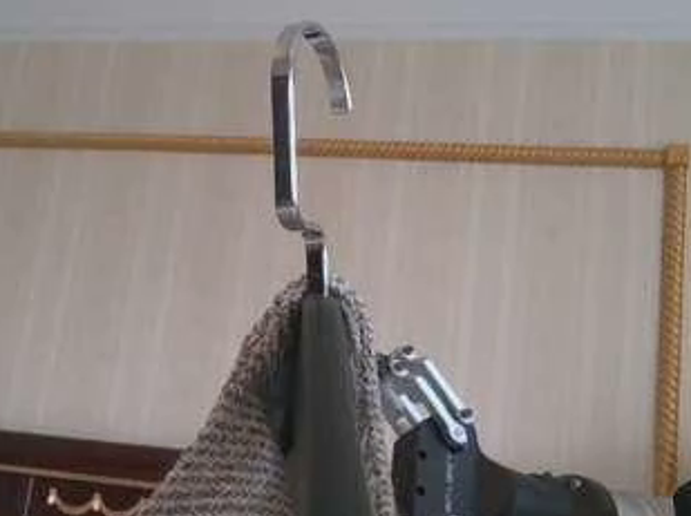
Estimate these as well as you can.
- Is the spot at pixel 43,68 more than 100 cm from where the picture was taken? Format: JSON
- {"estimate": true}
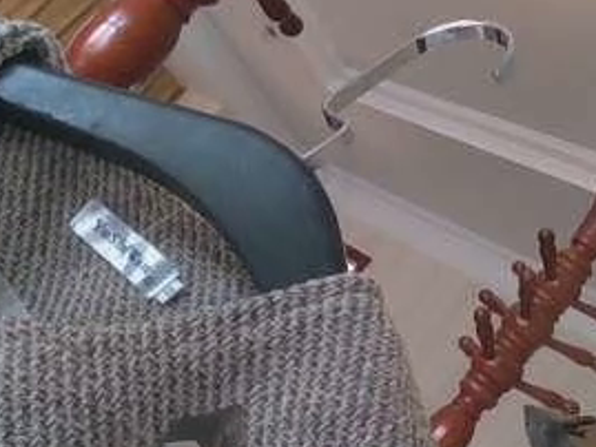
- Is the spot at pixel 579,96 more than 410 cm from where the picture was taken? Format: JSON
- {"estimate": false}
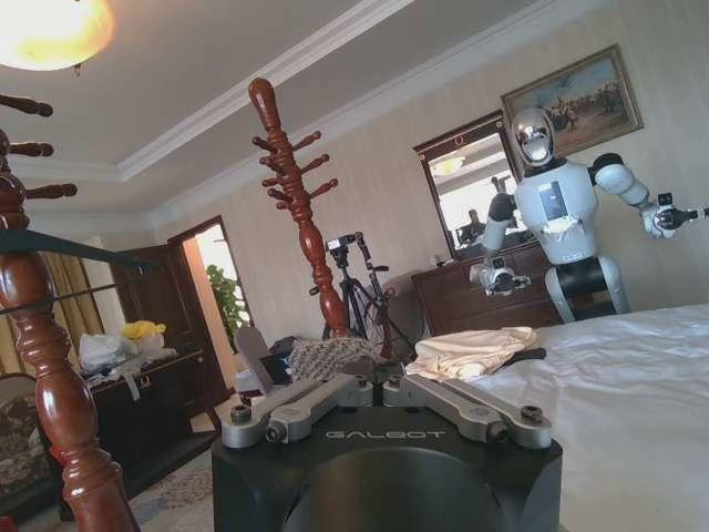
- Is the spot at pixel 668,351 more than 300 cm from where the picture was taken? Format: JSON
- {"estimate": false}
